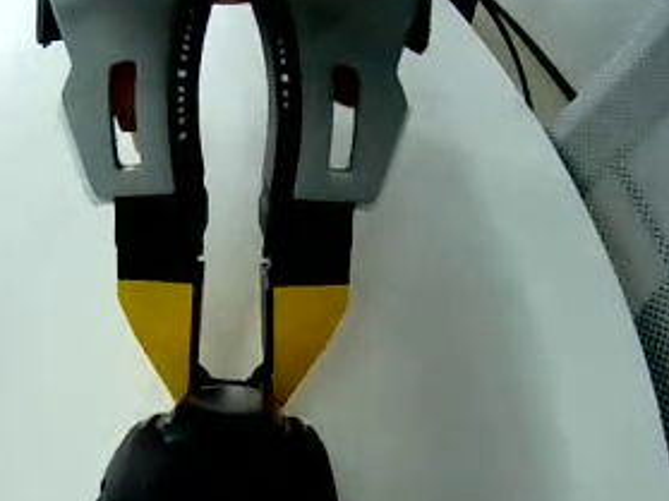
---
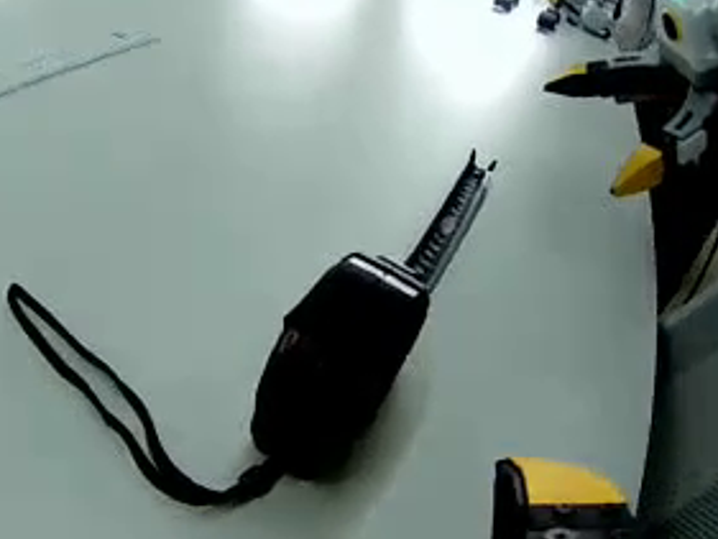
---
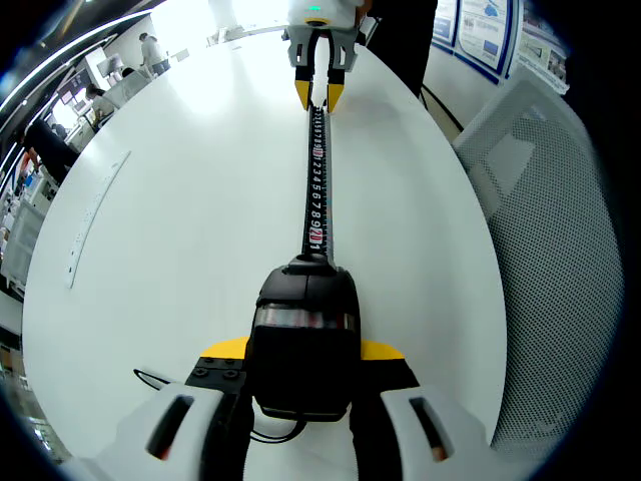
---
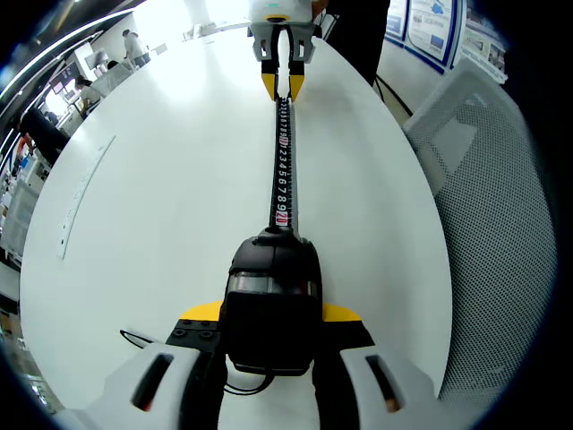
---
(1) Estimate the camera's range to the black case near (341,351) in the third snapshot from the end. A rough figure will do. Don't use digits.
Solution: one hundred ninety-seven millimetres
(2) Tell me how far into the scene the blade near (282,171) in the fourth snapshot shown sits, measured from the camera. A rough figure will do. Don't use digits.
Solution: one hundred eighty-five millimetres
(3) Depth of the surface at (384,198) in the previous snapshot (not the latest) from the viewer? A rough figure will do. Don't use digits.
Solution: one hundred ninety-two millimetres
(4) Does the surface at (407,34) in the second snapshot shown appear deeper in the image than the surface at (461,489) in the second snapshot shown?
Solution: yep
